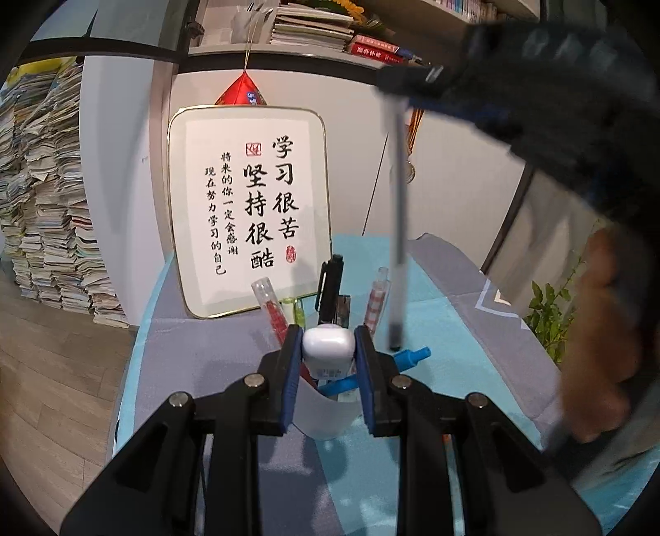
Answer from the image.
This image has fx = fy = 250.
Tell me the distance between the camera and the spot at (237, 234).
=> The spot at (237, 234) sits about 26.6 centimetres away.
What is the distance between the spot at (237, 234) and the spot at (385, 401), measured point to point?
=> Roughly 24.4 centimetres in a straight line.
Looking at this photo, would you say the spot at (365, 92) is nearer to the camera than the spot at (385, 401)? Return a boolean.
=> false
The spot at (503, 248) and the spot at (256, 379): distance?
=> Straight line: 105.8 centimetres.
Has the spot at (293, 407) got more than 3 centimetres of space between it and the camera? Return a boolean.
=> true
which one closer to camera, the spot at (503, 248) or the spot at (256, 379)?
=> The spot at (256, 379), by the look of it.
